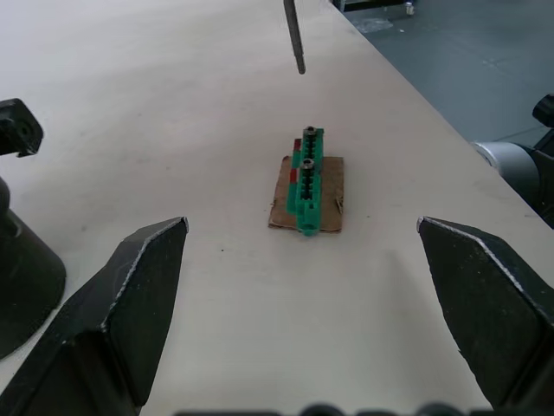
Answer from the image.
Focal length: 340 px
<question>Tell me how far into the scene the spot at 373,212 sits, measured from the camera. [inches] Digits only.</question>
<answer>5.1</answer>
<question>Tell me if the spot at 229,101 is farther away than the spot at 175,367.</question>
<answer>yes</answer>
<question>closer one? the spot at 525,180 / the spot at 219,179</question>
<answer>spot at 219,179</answer>
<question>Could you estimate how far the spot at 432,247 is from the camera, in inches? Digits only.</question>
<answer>3.6</answer>
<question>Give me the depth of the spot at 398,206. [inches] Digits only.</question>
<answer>5.2</answer>
